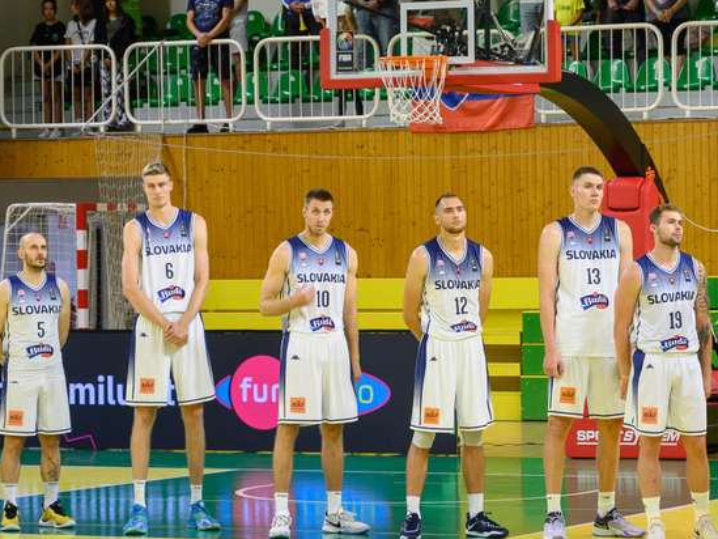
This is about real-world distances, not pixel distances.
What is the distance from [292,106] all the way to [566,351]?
37.1 ft

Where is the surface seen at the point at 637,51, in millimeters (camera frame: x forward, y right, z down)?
(21604, 3311, -2590)

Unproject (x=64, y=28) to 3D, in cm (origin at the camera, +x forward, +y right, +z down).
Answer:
(2470, -394, -324)

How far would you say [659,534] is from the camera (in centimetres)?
1105

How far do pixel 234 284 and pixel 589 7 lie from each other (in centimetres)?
548

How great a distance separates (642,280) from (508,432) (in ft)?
27.5

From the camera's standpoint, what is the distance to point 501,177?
21055 millimetres

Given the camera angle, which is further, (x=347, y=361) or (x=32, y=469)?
(x=32, y=469)

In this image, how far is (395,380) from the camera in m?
17.0

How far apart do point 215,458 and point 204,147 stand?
234 inches

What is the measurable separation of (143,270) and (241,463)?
15.6 ft

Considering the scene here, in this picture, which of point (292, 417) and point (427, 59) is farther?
point (427, 59)

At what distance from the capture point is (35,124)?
2253cm

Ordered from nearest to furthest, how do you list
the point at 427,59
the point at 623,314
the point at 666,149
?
the point at 623,314 < the point at 427,59 < the point at 666,149

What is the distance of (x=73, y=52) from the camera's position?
23.2 m

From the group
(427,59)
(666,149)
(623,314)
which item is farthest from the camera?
(666,149)

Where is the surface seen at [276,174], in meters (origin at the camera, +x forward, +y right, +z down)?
(21.98, -0.99, -1.14)

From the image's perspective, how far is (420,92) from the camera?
1475 cm

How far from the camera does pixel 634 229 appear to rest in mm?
16267

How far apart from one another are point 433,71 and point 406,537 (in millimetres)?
4505

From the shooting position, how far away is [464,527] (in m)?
12.2

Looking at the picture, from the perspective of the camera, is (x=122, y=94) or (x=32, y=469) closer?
(x=32, y=469)

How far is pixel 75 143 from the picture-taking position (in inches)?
896
